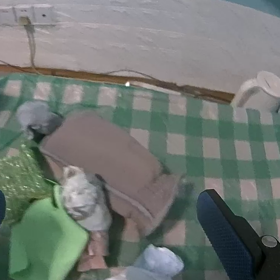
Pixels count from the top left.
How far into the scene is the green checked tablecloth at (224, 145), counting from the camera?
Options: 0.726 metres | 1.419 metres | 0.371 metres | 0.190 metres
0.371 metres
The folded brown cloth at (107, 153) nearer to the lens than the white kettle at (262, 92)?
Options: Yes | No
Yes
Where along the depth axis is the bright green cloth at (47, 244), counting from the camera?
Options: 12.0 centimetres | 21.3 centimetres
21.3 centimetres
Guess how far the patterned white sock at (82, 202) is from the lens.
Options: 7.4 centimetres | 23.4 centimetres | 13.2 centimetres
23.4 centimetres
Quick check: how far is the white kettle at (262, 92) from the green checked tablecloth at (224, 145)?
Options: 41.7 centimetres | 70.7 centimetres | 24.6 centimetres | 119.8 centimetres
41.7 centimetres
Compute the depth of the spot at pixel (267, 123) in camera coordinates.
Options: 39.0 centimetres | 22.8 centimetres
39.0 centimetres
